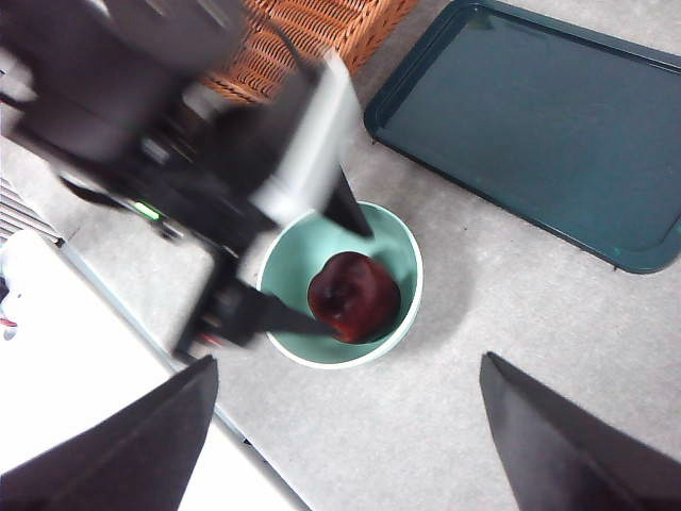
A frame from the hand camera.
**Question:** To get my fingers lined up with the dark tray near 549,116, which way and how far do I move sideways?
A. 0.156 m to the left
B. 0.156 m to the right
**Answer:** B

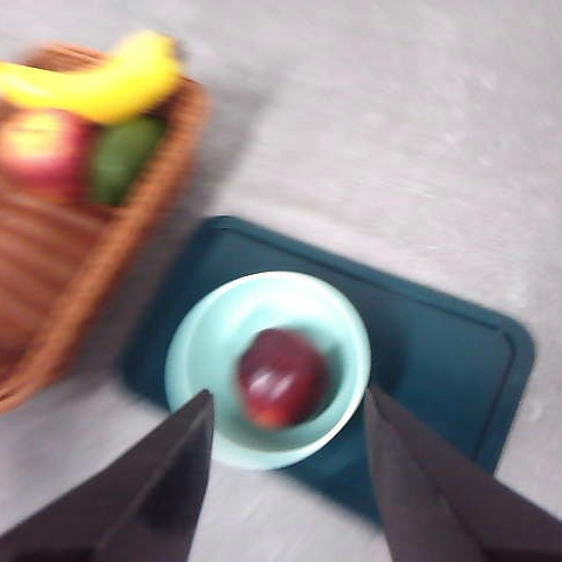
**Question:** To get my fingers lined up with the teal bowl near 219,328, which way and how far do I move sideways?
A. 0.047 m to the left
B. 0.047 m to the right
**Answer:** A

